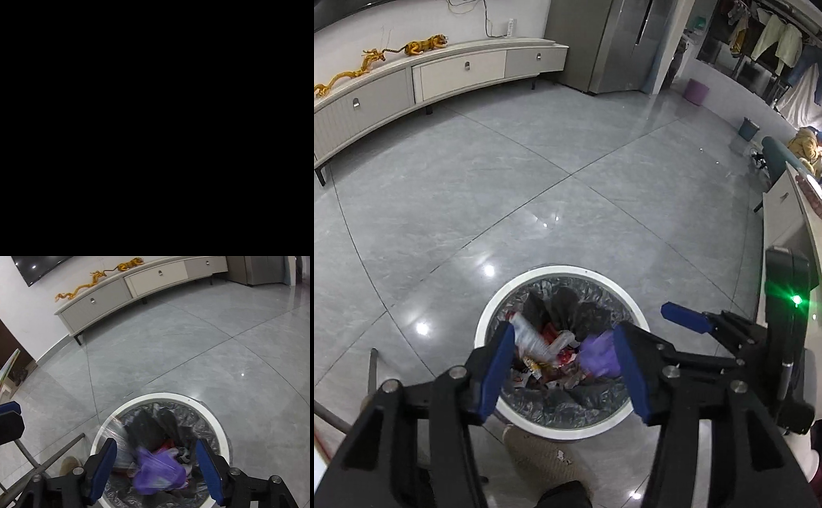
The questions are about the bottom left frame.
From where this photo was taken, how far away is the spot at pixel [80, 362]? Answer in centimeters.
104.0
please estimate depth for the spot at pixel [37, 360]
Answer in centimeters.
138.4
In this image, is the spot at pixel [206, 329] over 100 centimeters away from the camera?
no
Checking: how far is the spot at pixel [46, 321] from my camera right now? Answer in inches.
46.6
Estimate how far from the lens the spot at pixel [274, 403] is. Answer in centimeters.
44.3
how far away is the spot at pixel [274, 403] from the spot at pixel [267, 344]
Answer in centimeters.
36.6
